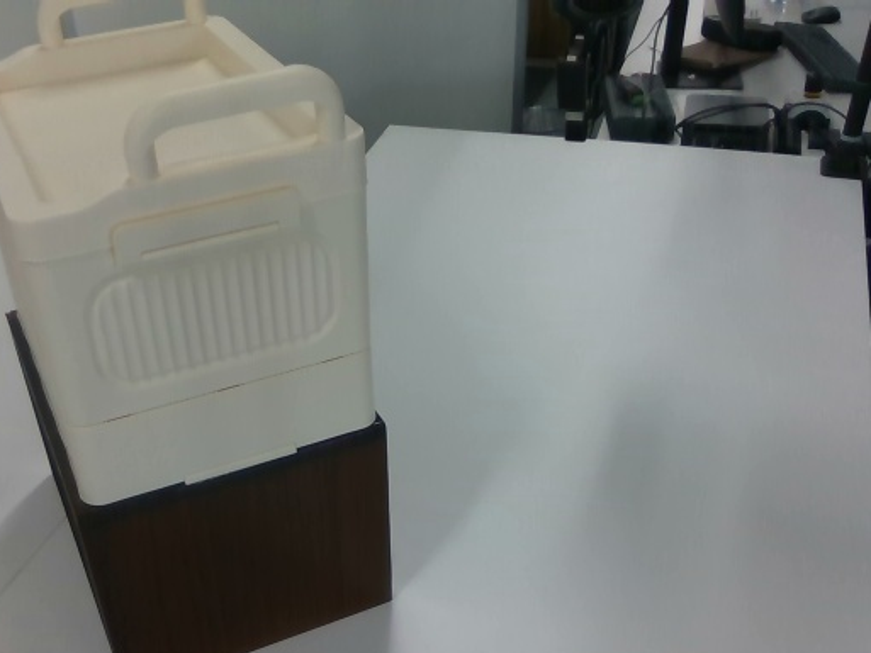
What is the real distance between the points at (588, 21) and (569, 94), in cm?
7.6
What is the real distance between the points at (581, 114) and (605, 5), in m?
0.108
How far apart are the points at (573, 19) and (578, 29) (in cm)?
1.1
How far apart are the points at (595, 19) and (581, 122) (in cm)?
10.4
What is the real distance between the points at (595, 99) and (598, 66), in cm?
7.8
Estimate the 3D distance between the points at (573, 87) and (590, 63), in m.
0.036
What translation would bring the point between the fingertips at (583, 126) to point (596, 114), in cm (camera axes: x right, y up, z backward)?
1.7, 1.6, -1.1
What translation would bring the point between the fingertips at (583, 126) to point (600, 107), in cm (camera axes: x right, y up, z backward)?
1.9, 2.1, -0.5
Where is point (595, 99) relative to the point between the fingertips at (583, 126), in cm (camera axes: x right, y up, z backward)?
1.3, 2.9, -0.1
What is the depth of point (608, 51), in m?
1.031
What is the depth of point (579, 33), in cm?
97.9
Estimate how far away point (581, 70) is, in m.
0.971
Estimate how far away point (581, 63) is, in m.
0.968
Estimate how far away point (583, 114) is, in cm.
103.1
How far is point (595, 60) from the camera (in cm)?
100.3
